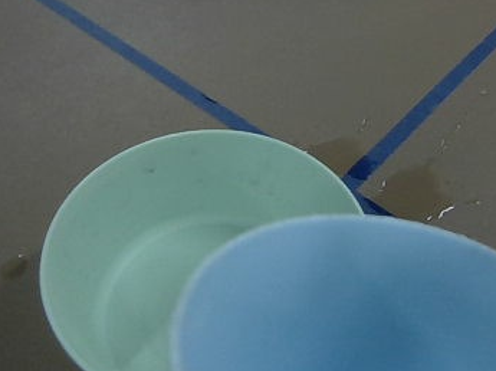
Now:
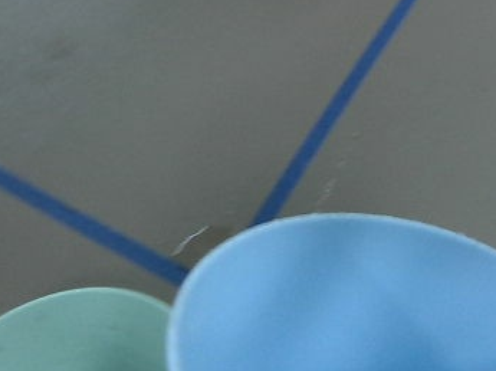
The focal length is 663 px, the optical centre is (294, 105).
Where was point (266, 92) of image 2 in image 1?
[399, 45]
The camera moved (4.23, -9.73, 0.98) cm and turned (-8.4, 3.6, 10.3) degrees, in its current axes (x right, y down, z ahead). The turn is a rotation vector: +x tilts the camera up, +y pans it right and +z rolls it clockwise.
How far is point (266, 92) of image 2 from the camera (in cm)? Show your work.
In image 1: (399, 45)
Lens distortion: small
With the camera's turn undone = (399, 45) rotated by (8.4, -3.6, -10.3) degrees = (338, -68)
Disparity in y = -68 - 92 = -160 px
Pixels from centre = -68 - 105 = -173 px
Depth = (focal length * move down - pixels from centre * move ahead) / disparity = (663 * (-9.73) - (-173) * 0.98) / (-160) = (-6450.99 - (-169.54)) / (-160) = -6281.45 / (-160) = 39.3 cm
